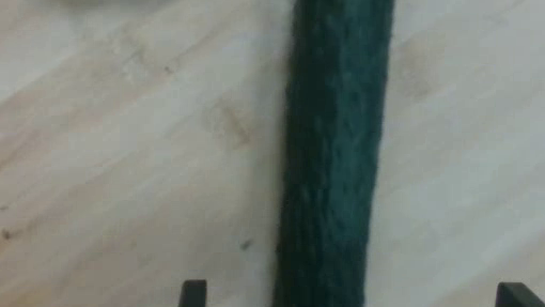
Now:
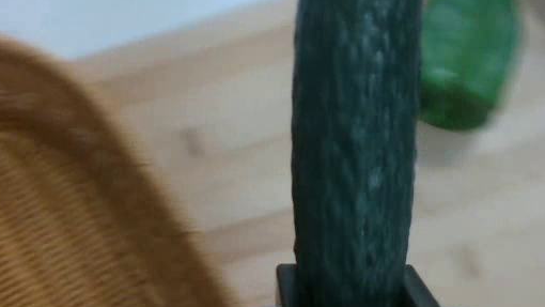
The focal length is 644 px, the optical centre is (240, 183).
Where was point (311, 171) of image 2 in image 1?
moved
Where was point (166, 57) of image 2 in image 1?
out of view
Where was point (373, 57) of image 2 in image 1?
moved
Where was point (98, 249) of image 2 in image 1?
out of view
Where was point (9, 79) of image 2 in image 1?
out of view
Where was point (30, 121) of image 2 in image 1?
out of view
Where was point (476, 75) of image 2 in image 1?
out of view
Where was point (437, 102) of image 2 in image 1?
out of view
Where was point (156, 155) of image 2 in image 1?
out of view
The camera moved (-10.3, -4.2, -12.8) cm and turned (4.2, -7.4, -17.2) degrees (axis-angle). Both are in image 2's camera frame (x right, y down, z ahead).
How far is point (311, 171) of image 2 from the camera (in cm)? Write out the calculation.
In image 1: it moved, so can't triangulate
Estimated depth ≈ 15.0 cm
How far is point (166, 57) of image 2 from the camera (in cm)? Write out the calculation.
In image 1: out of view, so can't triangulate
Estimated depth ≈ 43.6 cm
